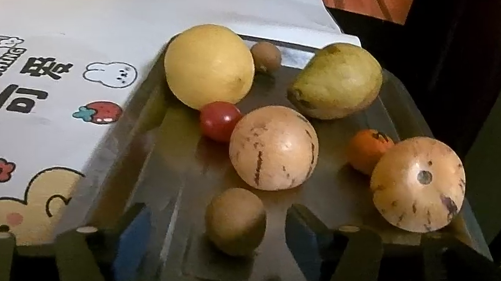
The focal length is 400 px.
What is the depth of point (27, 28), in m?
0.332
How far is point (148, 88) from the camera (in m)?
0.257
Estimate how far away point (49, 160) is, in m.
0.198
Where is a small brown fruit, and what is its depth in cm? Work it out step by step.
Position in the image: (234, 221)
Edges: (235, 188), (235, 257)
Span in pixels = 257 - 188 = 69 px
True span ~ 3.0 cm
Distance from the camera = focal length * true span / span in pixels = 400 * 3.0 / 69 = 17.4 cm
